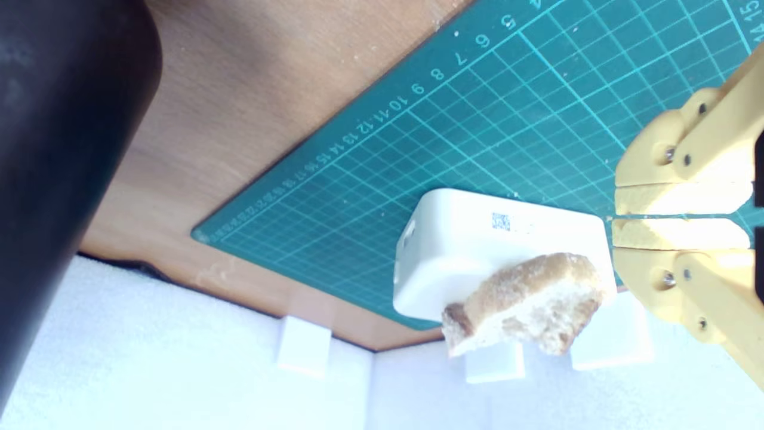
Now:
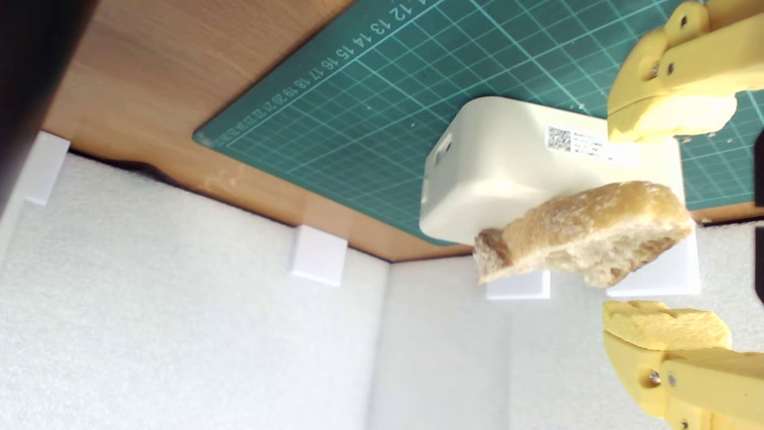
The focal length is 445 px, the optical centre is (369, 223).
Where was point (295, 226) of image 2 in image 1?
[280, 317]
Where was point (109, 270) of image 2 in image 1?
[101, 365]
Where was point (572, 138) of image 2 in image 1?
[510, 221]
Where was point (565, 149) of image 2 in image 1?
[506, 229]
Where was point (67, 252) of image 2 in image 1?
[62, 348]
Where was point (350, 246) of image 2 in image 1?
[334, 336]
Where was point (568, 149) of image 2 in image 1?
[508, 229]
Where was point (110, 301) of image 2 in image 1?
[99, 397]
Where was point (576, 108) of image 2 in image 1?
[512, 196]
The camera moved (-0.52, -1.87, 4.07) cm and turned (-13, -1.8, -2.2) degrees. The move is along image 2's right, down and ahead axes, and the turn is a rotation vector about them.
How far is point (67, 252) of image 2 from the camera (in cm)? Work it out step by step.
Match in image 1: (62, 348)
Lens distortion: small
Corrected for the turn = (62, 348) rotated by (13, 1.8, 2.2) degrees = (89, 232)
Disparity in x = 89 − 67 = 22 px
Pixels from centre = 89 − 369 = -280 px
Depth = (focal length × move right − pixels from centre × move ahead) ÷ disparity = (445 × (-0.52) − (-280) × 4.07) ÷ 22 = (-231.4 − (-1139.6)) ÷ 22 = 908.2 ÷ 22 = 41.3 cm
